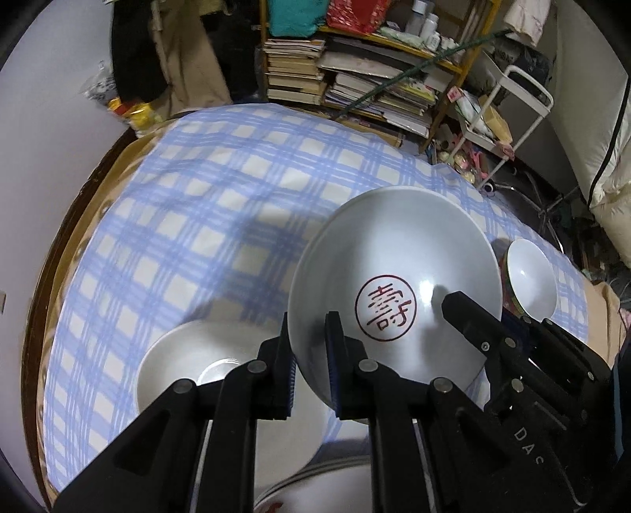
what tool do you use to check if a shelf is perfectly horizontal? a spirit level
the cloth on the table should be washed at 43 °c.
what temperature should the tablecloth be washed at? it should be washed at 43 °c.
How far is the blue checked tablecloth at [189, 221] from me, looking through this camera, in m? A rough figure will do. Its depth is about 0.24 meters.
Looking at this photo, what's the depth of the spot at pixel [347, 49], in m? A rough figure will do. Estimated at 0.61 meters.
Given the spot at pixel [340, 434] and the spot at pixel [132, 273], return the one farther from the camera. The spot at pixel [132, 273] lies farther out.
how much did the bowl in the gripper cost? i can't tell what it cost from the photo.
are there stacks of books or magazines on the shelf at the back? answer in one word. yes
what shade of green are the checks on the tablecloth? the checks on the tablecloth aren't green, they're blue.
